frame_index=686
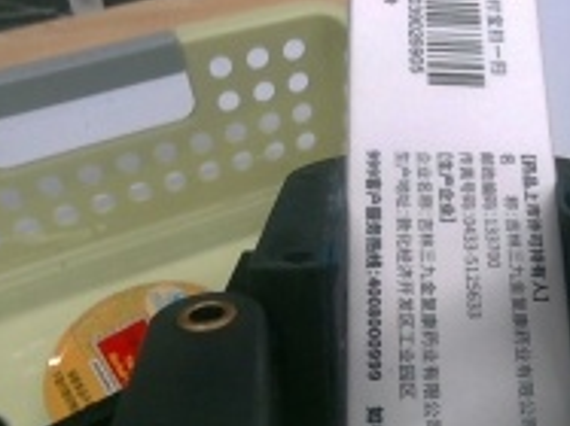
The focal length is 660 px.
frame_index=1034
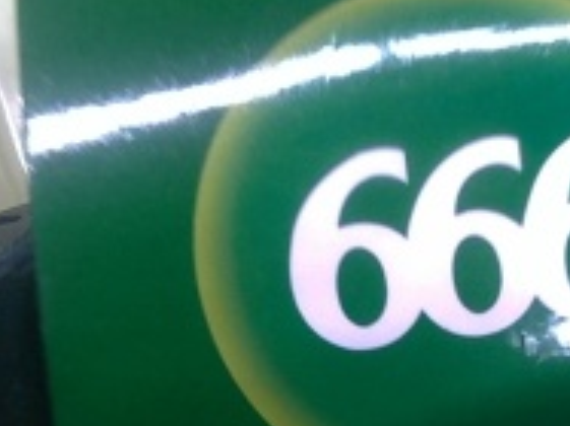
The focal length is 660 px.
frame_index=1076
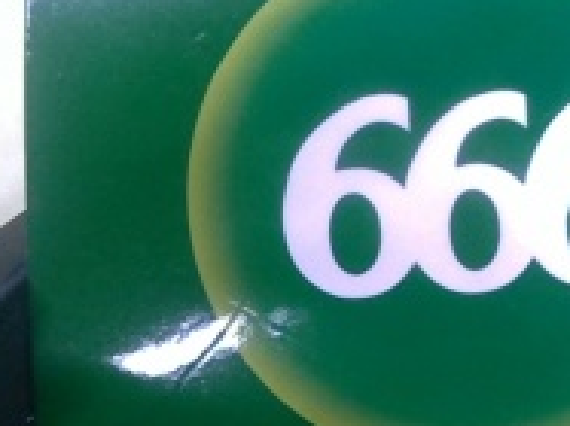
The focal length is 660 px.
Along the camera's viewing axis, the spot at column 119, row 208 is 7.1 cm out.
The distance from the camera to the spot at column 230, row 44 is 7.0 cm.
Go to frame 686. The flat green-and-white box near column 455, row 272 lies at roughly 7.7 cm from the camera.
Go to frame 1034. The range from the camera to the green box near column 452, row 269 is 6.1 cm.
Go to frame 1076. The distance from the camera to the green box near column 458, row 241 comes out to 6.6 cm.
